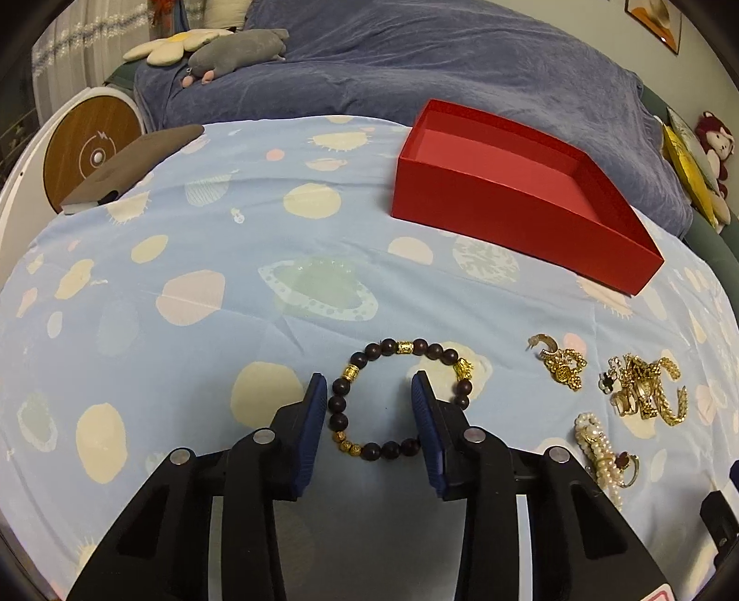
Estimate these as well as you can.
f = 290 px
How far is it from the spot at pixel [427, 293] over to the spot at pixel [395, 259] (mm)? Tell me briefly.
Looks like 32 millimeters.
how far away is the spot at pixel [541, 104] from the spot at pixel [172, 394]
In mm, please. Tell me briefly.
1141 millimeters or so.
The spot at pixel [541, 104] vs the spot at pixel [332, 516]: how much deeper into the scene is the first (mm)? Tell me briefly.
596 millimeters farther.
What's the distance to the spot at pixel [172, 394] from the camera position (mm)? Tell me briefly.
Close to 107 millimeters.
the depth at the spot at pixel [395, 259] (mm)? Answer in a sentence.
Its depth is about 179 millimeters.
